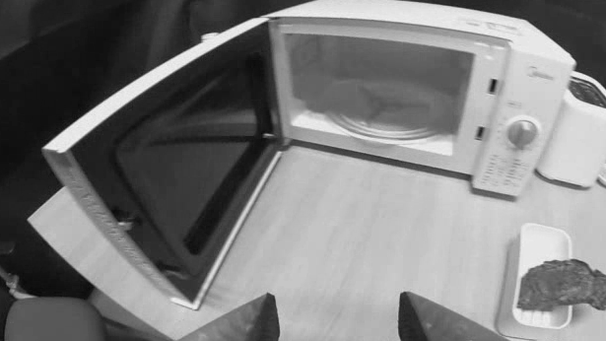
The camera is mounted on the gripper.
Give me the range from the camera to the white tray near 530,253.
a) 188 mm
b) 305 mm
b)
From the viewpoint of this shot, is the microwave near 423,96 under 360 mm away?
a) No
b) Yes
a)
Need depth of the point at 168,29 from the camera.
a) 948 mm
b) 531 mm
a)
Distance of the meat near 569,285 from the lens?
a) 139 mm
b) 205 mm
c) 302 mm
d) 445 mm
b)
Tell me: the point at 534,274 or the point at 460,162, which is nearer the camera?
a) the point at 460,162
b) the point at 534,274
b)
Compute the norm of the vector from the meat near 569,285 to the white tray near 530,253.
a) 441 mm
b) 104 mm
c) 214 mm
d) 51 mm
b)
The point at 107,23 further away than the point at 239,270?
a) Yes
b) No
a)
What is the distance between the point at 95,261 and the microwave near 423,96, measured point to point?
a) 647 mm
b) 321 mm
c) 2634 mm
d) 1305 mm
a)
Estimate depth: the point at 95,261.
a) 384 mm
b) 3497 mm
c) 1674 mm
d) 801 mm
a)
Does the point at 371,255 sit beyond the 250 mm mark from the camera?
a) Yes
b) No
a)
